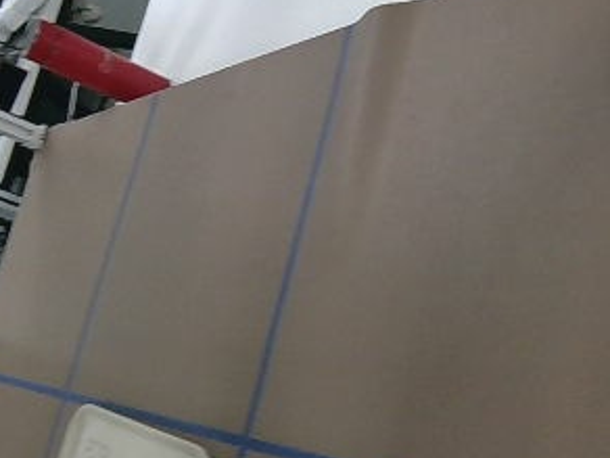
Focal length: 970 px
The camera is separated from the point at column 496, row 387 by 636 millimeters.
The point at column 203, row 70 lies at roughly 1410 millimeters from the camera.
A straight line from the point at column 65, row 360 to the point at column 272, row 229 would be 419 millimeters long.
The z-distance from the camera to the point at column 178, row 182 is 1111 millimeters.
The range from the camera to the point at column 602, row 40 is 662 millimeters.
